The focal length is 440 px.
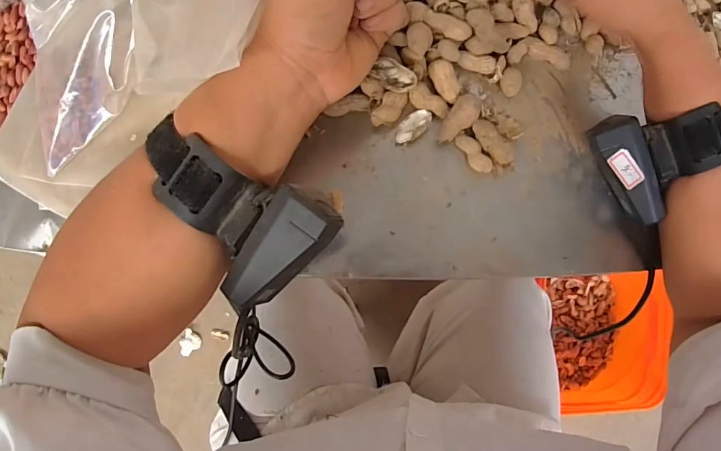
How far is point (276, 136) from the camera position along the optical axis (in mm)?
218

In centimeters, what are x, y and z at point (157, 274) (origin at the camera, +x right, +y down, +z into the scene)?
(-10.2, 2.5, 20.4)

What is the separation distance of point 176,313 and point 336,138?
5.65 inches

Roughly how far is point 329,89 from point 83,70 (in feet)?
0.55

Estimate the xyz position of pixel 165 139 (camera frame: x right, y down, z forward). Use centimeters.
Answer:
(-9.7, -4.0, 20.0)

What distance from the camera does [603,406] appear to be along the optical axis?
2.856 ft

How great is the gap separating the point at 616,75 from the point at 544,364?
1.219 ft

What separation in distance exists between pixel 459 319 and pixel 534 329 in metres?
0.10

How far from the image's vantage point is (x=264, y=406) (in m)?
0.47

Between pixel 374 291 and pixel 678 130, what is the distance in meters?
0.87

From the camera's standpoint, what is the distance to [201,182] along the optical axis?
0.20 meters

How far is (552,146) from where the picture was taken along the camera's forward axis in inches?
10.57

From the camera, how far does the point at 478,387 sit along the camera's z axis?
474 mm

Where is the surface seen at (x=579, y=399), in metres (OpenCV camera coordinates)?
(0.499, 0.420, 0.884)

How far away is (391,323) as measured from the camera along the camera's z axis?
38.34 inches

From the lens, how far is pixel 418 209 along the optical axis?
0.26 m

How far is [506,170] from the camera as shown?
264 millimetres
